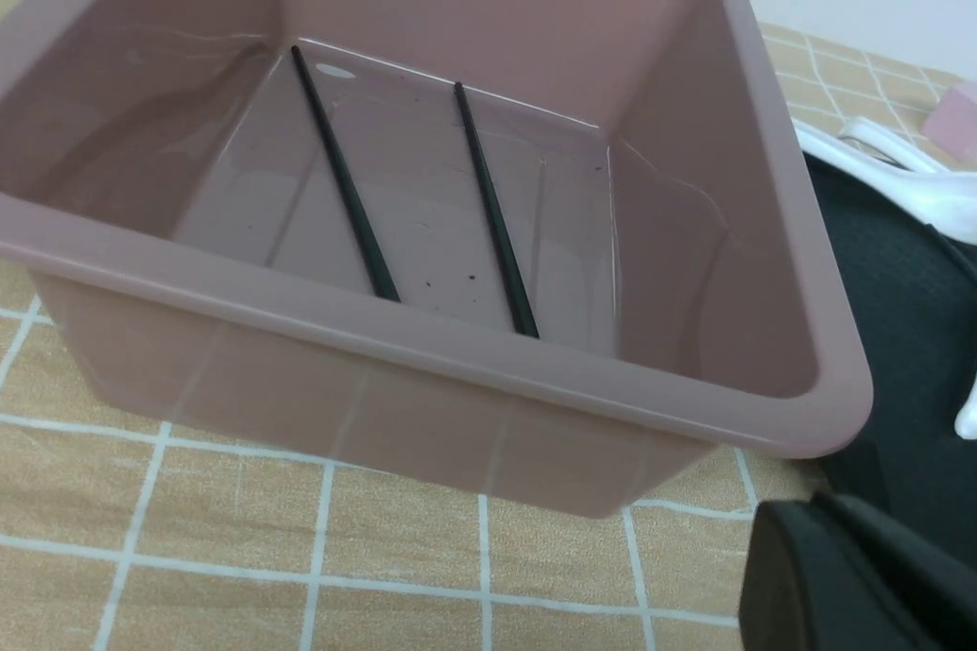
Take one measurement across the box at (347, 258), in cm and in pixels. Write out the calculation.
Actual span ≈ 20.3 cm
Edge pixels: (8, 258), (833, 258)
Span in the image = 833 − 8 = 825 px
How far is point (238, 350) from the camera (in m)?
0.196
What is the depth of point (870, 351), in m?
0.362
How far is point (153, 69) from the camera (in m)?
0.270
